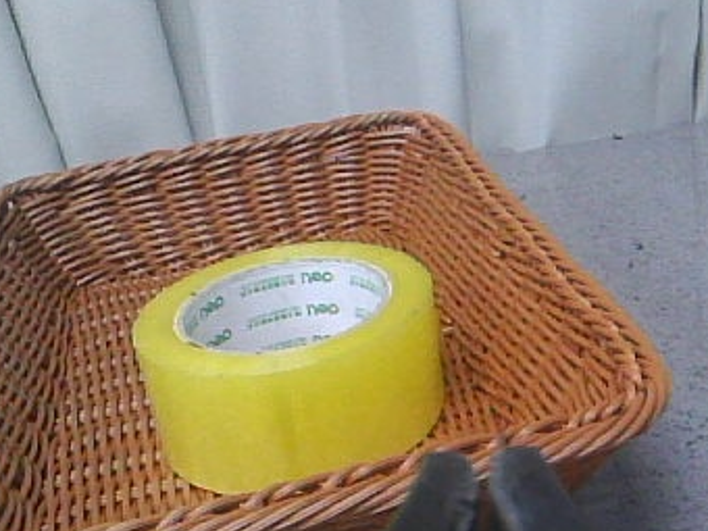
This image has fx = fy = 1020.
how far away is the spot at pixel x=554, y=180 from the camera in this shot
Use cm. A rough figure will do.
64 cm
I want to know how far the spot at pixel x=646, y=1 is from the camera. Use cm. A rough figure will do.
66 cm
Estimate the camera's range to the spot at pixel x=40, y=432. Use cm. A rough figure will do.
42 cm
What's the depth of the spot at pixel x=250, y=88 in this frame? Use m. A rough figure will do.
0.68 m
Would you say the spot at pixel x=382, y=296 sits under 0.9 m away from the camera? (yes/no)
yes
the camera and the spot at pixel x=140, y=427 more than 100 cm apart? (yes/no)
no
